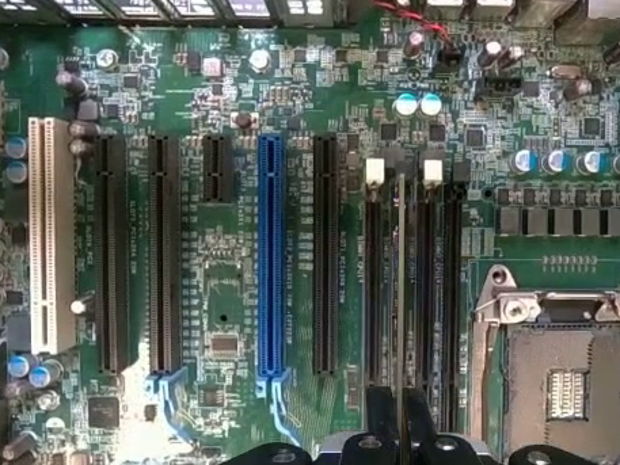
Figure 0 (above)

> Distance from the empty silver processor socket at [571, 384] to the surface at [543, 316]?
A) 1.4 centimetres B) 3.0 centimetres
B)
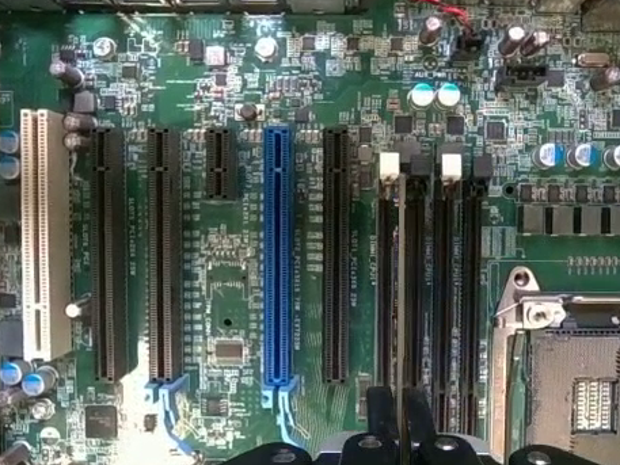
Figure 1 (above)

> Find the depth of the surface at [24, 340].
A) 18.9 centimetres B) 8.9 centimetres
A)
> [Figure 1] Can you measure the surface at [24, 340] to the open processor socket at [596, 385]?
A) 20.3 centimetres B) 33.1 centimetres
A)
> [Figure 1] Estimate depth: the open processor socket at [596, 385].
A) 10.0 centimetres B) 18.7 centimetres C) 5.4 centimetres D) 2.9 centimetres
B)
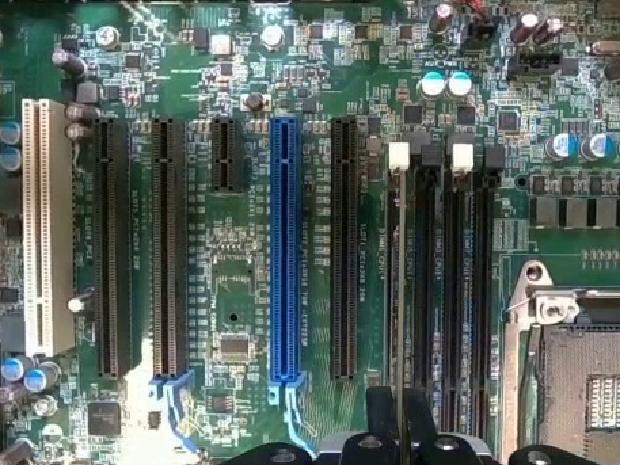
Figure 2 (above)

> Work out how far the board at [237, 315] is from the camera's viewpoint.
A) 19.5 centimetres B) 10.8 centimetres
A)
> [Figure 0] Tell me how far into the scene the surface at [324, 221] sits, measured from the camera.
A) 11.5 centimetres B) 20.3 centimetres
B)
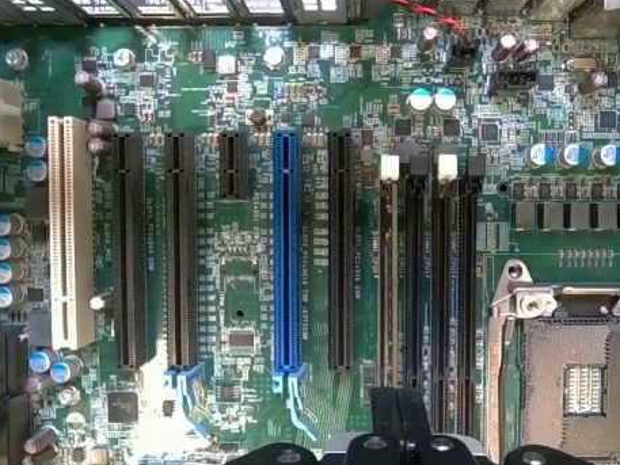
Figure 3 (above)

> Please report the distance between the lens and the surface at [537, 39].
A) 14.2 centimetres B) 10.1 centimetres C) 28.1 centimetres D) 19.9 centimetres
D)
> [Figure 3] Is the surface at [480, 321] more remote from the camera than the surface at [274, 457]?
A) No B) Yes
B)
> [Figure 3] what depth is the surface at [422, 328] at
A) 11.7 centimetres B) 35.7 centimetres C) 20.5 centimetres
C)
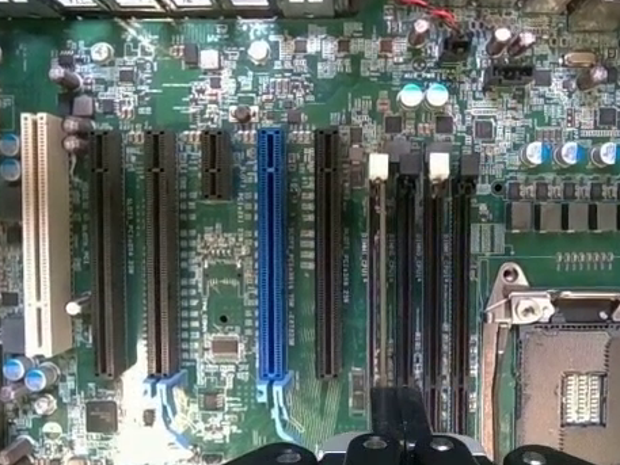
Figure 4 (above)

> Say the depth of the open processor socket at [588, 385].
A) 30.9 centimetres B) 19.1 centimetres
B)
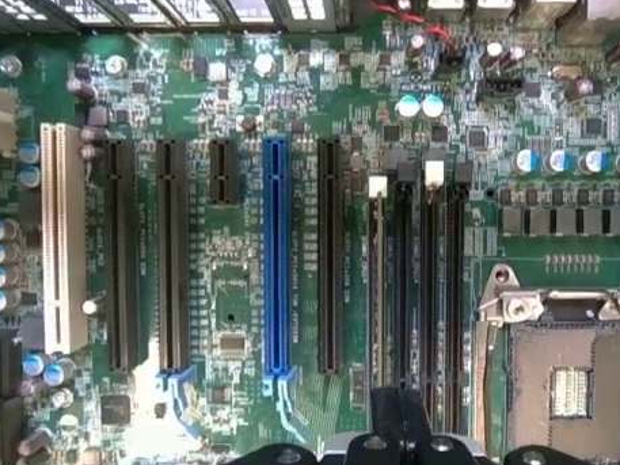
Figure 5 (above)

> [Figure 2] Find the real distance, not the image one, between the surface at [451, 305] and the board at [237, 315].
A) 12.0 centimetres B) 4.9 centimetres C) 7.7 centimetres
C)
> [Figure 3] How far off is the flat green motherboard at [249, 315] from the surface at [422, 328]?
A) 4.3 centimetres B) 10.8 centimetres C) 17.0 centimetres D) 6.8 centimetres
D)
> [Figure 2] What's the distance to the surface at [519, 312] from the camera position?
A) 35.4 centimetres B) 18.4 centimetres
B)
